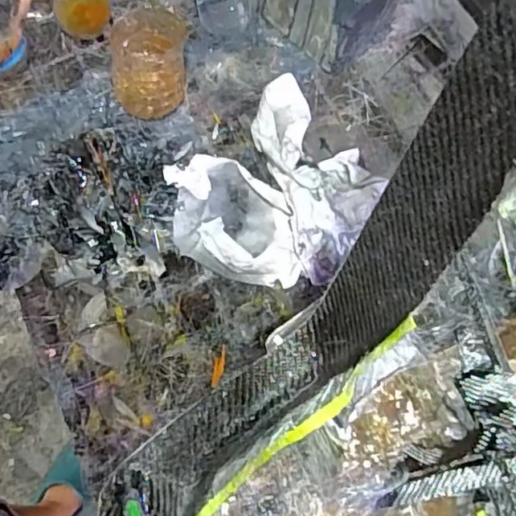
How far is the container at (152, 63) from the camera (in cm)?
61.6
